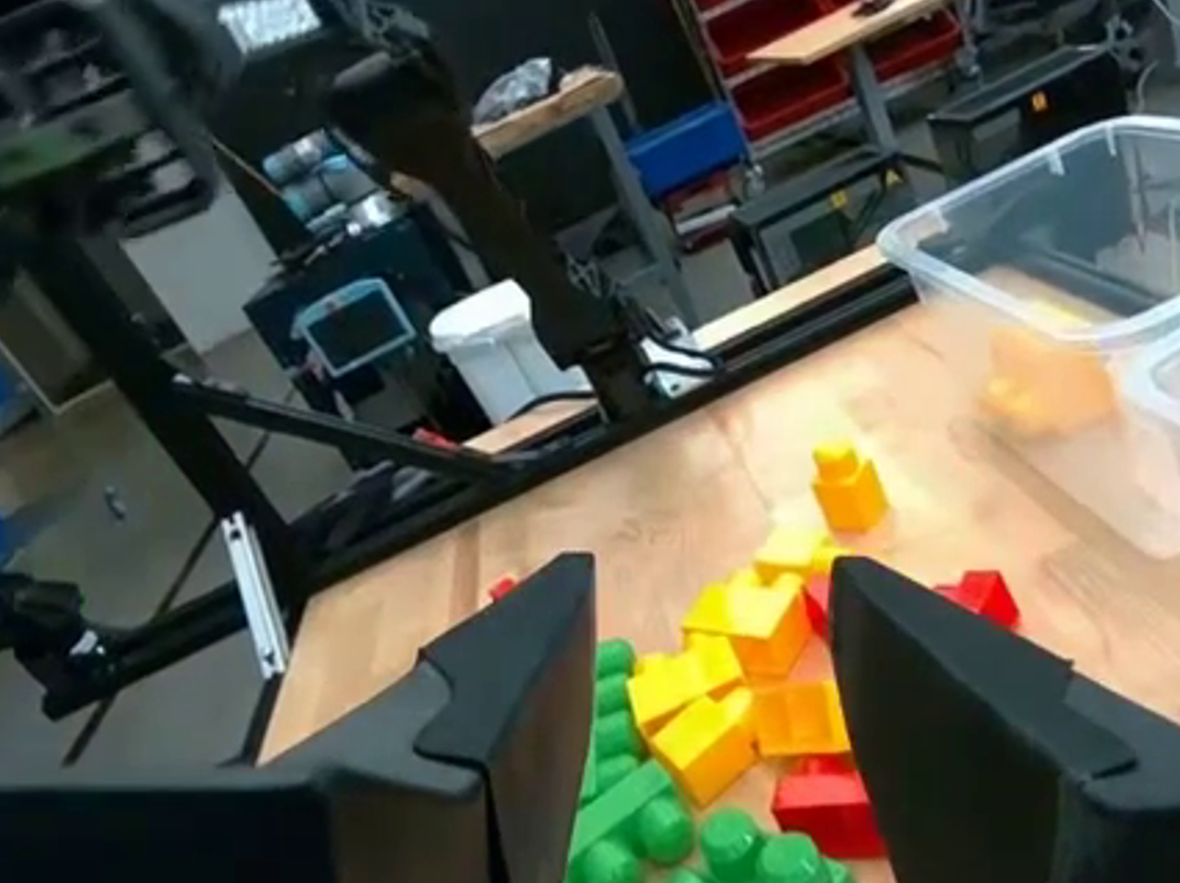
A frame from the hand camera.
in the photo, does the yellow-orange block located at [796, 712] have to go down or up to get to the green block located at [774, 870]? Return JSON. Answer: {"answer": "down"}
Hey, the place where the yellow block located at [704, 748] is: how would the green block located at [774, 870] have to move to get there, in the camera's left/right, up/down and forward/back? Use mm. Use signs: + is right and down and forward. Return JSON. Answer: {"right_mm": -23, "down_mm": -24, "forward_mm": 75}
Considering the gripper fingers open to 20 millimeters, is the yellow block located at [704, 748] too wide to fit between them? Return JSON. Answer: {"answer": true}
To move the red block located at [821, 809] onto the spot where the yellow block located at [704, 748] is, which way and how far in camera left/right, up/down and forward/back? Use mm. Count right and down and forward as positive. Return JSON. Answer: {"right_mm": -47, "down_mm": -8, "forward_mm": 54}
